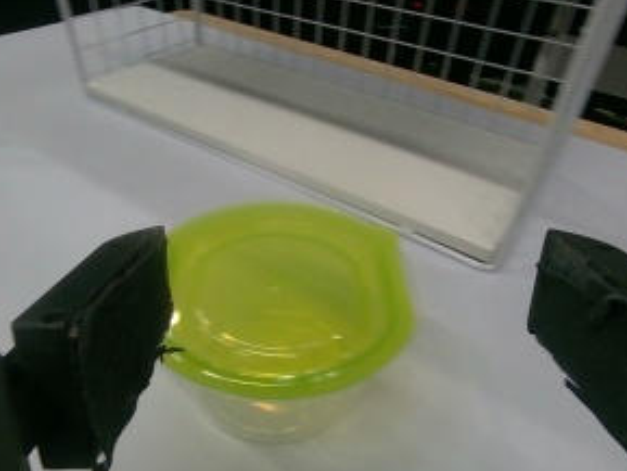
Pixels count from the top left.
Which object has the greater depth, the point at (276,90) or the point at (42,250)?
the point at (276,90)
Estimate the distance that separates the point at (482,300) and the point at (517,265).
approx. 4.3 cm
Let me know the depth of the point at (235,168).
approx. 36.5 cm
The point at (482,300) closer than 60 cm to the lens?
yes
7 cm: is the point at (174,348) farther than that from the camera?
yes
